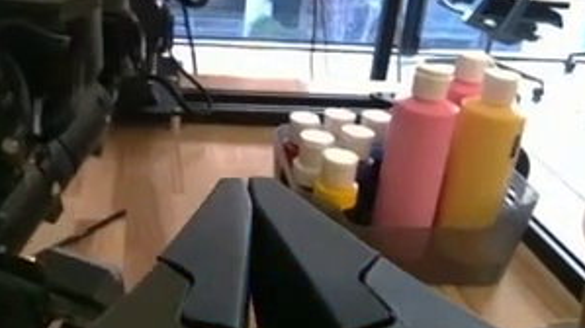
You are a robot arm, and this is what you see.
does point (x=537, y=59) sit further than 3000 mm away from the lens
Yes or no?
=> Yes.
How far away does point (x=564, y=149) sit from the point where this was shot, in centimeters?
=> 307.2 cm.
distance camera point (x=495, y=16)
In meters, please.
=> 3.287 m.
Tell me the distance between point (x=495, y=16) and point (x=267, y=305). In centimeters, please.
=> 343.6 cm.
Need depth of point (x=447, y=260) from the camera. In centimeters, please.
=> 53.2 cm.
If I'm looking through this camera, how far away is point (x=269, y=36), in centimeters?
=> 354.8 cm.
